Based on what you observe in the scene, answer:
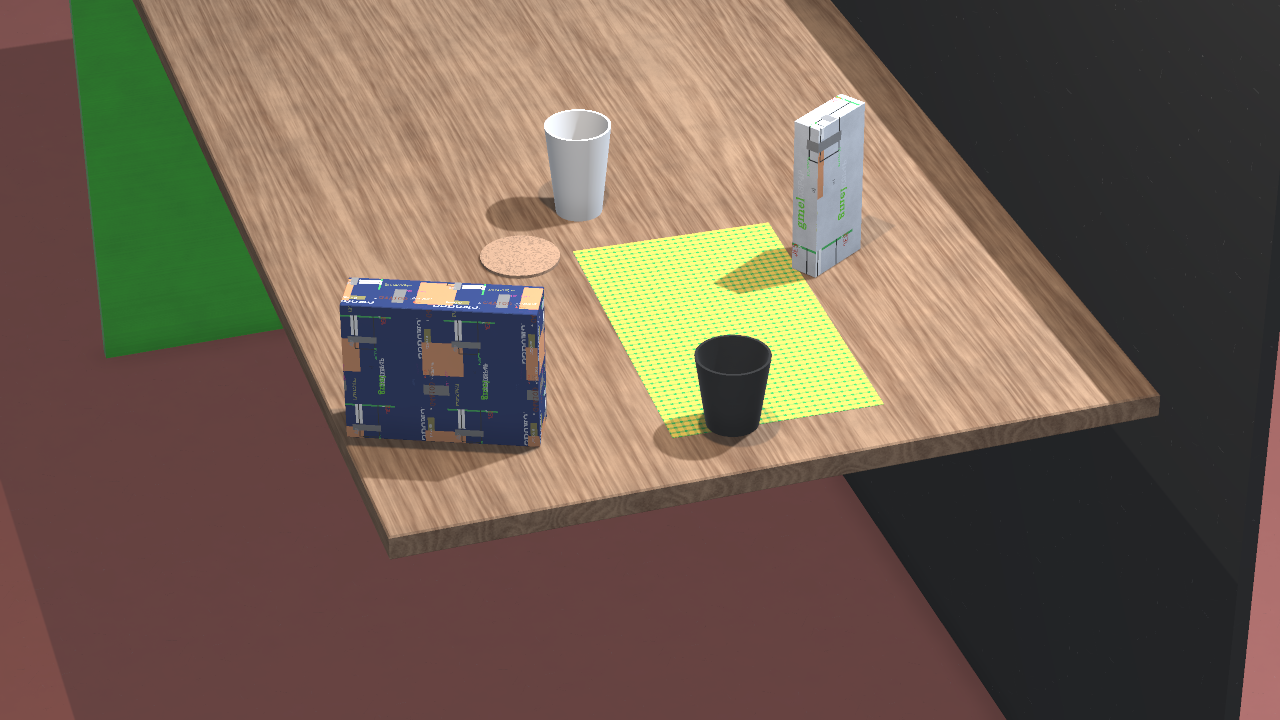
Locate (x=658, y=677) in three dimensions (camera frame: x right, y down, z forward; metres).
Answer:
(0.026, 0.442, 4.993)

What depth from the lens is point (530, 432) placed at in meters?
3.833

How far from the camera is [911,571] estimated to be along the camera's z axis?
5.188 m

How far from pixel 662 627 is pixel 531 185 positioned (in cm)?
97.8

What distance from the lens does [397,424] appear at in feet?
12.616

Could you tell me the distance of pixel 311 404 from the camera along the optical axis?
559.7 cm

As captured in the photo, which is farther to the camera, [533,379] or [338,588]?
[338,588]

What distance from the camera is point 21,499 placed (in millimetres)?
5377

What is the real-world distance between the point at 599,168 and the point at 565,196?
5.4 centimetres

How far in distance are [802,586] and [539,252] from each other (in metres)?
1.144

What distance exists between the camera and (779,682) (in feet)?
16.346

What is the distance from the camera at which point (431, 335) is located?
12.406 ft

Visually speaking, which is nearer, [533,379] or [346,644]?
[533,379]

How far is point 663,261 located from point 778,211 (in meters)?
0.181

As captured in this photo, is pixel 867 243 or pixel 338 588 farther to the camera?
pixel 338 588

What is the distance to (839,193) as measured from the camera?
4.117 m

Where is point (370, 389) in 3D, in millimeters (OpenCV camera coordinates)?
(-287, 31, 3825)
